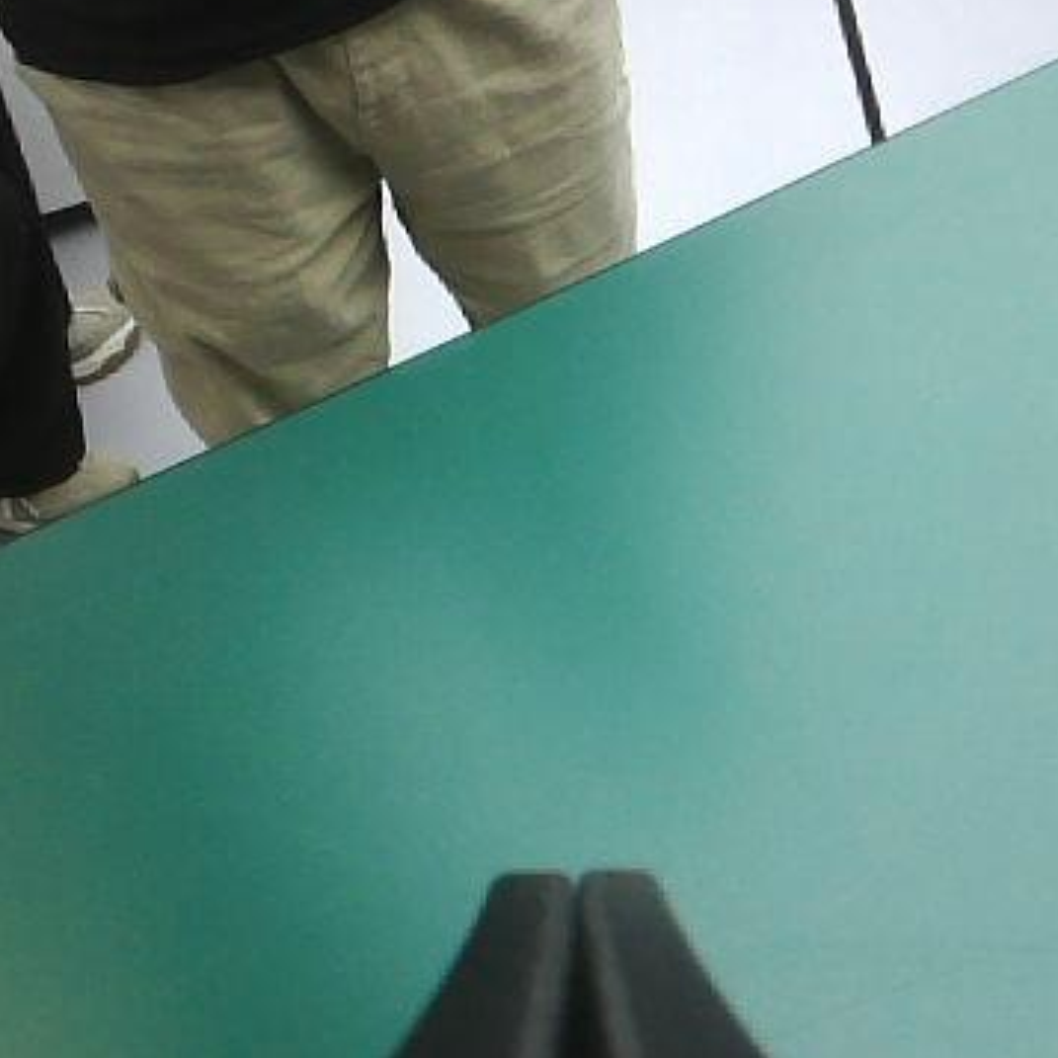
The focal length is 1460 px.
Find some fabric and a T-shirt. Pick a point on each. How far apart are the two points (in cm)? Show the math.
Fabric: at (481, 99), depth: about 90.1 cm
T-shirt: at (131, 19), depth: about 81.0 cm
Offset in the image plane: about 18.6 cm
Depth offset = 90.1 - 81.0 = 9.1 cm
Straight-line distance = sqrt(offset in the image plane^2 + depth offset^2) = sqrt(18.6^2 + 9.1^2) = 20.7 cm
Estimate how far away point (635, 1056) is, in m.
0.087
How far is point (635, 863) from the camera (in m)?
0.538
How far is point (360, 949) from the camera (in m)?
0.539
